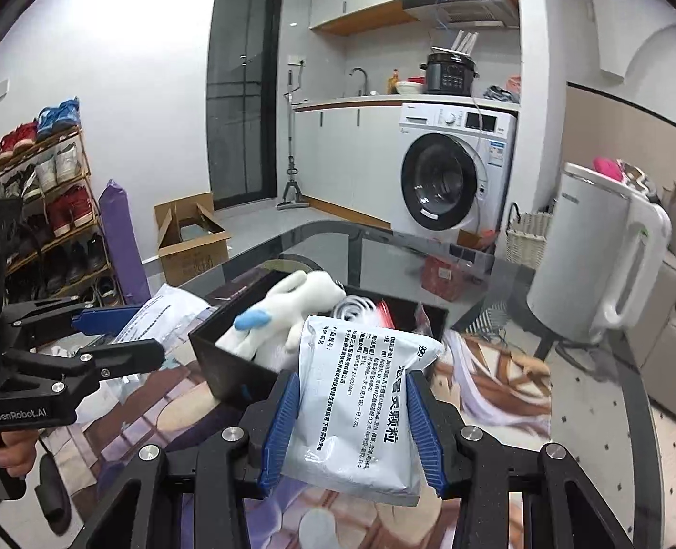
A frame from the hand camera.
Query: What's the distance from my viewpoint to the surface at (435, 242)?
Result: 59.2 centimetres.
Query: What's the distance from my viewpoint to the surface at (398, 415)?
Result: 10.6 centimetres.
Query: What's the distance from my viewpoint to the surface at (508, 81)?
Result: 120.5 centimetres.
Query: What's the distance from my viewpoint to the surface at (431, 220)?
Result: 135.9 centimetres.
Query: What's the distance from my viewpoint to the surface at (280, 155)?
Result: 231.9 centimetres.
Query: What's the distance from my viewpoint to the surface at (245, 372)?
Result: 18.4 centimetres.
